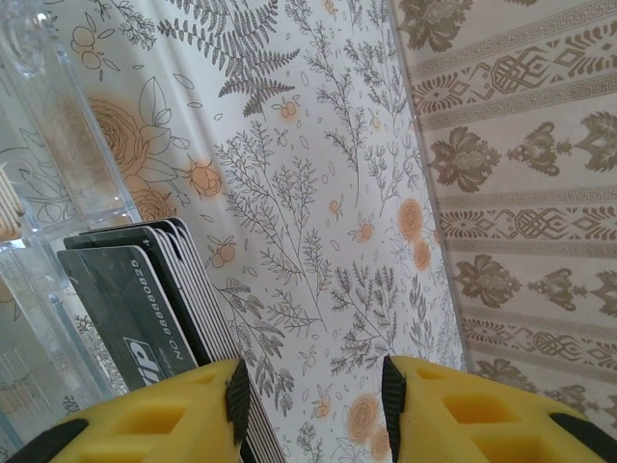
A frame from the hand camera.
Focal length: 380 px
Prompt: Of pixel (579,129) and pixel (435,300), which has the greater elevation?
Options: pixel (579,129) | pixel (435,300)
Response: pixel (579,129)

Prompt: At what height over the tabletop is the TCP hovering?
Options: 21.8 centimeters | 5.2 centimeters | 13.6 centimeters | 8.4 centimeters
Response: 13.6 centimeters

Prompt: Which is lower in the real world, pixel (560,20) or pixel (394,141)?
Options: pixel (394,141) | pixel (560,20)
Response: pixel (394,141)

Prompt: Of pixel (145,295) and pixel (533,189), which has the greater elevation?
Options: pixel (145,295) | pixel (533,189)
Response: pixel (145,295)

